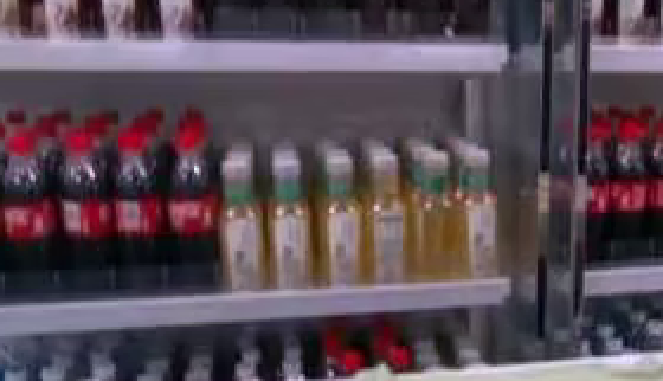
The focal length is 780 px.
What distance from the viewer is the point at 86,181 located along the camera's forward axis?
1.129 m

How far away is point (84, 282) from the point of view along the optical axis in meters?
1.151

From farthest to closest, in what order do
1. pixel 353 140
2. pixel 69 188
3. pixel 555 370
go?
pixel 353 140, pixel 69 188, pixel 555 370

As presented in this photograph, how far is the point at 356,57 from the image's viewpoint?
1.121 m

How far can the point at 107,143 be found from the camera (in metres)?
1.187

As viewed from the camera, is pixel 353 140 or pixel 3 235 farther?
pixel 353 140

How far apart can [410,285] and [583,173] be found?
0.306 meters

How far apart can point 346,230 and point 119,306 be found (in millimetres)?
330

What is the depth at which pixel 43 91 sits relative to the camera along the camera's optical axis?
1.401m

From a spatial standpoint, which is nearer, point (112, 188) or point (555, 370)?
point (555, 370)

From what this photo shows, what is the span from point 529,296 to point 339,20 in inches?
19.47

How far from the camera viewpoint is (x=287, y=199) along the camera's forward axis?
1.157 m

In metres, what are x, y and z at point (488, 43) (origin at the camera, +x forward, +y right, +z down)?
(1.149, 0.235, -0.218)

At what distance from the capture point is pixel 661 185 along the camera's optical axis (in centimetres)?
120.6

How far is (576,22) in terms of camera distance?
103.3 centimetres

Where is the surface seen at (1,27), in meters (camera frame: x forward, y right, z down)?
(1.123, -0.426, -0.212)

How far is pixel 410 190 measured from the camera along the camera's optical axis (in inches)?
47.28

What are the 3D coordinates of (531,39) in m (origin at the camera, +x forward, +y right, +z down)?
(1.075, 0.281, -0.213)

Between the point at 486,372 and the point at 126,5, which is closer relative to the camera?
the point at 486,372

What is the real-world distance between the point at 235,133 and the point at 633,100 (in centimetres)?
77.0

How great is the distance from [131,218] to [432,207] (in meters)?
0.428

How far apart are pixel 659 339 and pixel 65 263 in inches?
37.07

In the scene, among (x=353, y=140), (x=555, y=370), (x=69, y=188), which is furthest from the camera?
(x=353, y=140)
